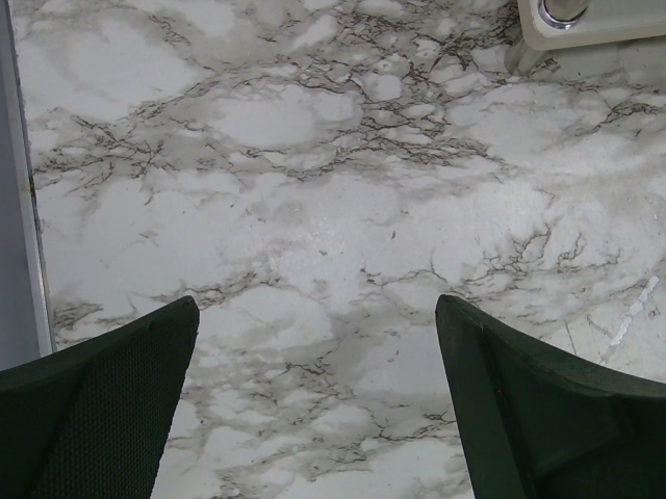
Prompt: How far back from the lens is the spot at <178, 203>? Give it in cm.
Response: 31.9

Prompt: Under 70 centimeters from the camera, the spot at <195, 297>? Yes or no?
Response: yes

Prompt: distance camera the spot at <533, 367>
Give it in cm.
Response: 8.1

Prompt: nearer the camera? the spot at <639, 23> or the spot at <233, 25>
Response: spot at <639, 23>

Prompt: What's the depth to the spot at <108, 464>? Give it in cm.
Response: 9.0

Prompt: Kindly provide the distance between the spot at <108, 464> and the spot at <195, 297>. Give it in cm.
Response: 23.2

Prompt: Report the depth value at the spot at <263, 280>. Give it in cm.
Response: 31.4

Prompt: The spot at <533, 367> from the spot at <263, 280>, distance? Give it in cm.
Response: 25.2

